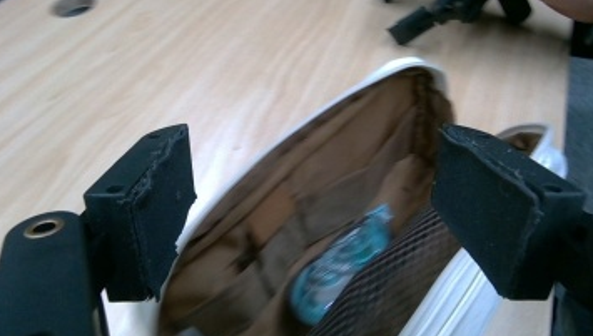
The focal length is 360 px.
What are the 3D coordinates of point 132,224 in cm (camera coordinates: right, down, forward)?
(-3.4, 1.2, 7.4)

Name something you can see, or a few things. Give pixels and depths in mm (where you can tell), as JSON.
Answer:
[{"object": "teal packet", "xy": [336, 266], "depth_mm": 216}, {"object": "pouch", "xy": [353, 149], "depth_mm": 206}, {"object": "dark mesh pocket", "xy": [381, 290]}]

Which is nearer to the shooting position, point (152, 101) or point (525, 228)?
point (525, 228)

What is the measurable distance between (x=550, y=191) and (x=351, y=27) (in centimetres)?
35.3

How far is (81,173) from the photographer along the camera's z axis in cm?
27.9

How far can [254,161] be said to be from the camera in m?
0.16

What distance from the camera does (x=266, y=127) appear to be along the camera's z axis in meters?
0.31

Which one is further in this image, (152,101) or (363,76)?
(363,76)

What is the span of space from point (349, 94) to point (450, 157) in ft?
0.29

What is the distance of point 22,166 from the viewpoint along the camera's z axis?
28.1 centimetres

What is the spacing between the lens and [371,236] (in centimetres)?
22.9

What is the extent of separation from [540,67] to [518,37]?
48 millimetres

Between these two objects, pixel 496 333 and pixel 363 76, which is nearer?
pixel 496 333

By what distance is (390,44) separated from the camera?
1.230ft

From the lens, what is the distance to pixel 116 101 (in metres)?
0.32

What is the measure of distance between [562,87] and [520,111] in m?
0.06

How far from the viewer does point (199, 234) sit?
0.14 m

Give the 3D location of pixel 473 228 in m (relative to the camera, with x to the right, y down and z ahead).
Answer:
(0.044, 0.015, 0.091)
